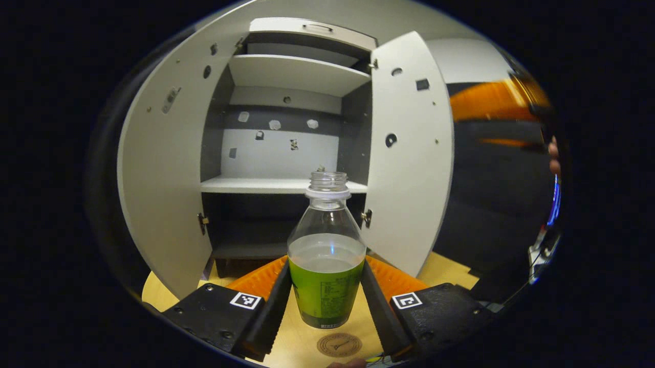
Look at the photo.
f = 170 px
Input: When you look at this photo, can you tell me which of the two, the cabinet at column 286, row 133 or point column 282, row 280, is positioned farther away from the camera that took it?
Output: The cabinet at column 286, row 133 sits farther back.
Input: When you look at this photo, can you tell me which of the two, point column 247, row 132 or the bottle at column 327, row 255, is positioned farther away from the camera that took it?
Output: Point column 247, row 132 sits farther back.
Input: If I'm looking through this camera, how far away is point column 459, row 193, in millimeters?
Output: Depth: 808mm.
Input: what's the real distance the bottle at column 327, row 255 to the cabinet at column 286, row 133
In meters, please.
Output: ~0.606m
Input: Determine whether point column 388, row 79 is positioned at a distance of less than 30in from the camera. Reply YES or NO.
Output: YES
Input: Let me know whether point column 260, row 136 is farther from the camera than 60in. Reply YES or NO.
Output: NO
